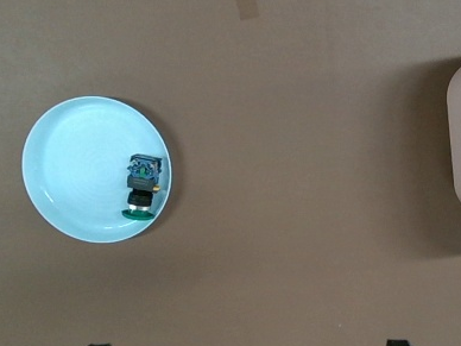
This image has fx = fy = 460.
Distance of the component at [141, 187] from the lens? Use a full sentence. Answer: The component at [141, 187] has a depth from the camera of 0.561 meters.
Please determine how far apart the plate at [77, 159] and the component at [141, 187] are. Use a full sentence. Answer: Taking depth into account, the plate at [77, 159] and the component at [141, 187] are 0.100 meters apart.
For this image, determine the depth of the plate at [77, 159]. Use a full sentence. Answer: The estimated depth of the plate at [77, 159] from the camera is 0.586 meters.
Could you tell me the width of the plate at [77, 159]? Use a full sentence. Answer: The plate at [77, 159] measures 0.187 meters across.
